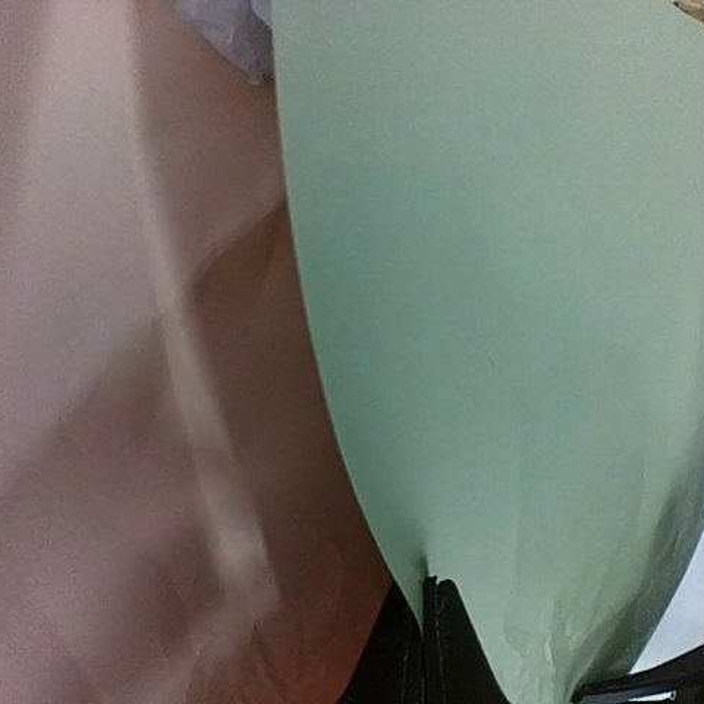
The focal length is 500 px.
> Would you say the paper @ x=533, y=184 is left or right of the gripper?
right
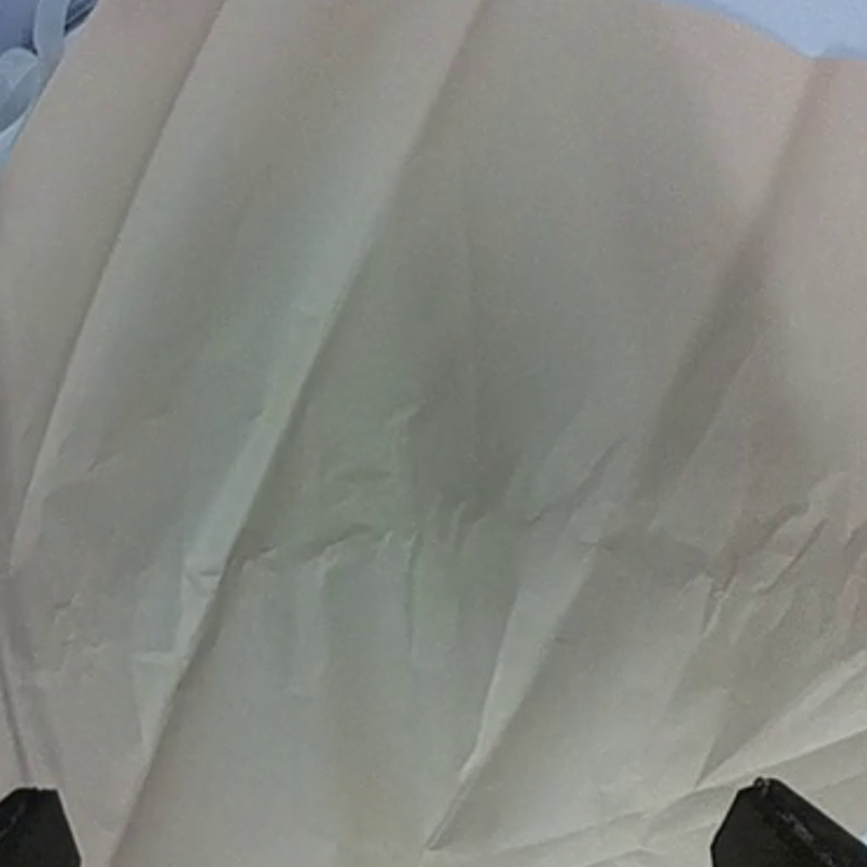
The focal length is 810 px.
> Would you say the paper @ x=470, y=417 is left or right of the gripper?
right
